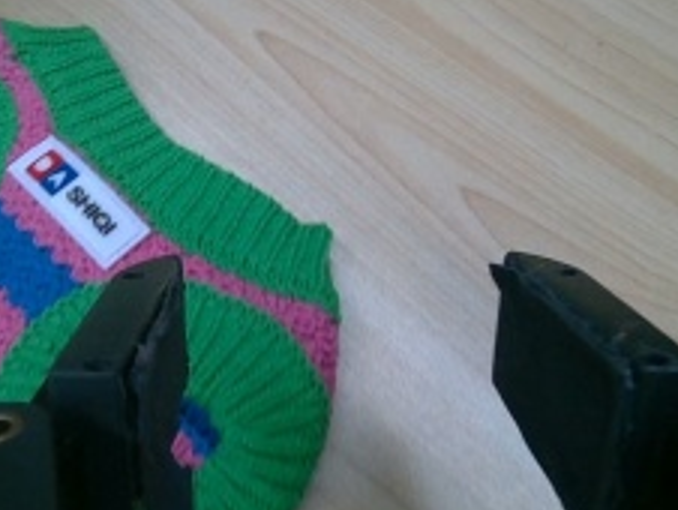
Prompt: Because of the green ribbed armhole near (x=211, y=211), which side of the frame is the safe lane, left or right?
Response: Right.

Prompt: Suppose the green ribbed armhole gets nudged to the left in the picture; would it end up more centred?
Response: No.

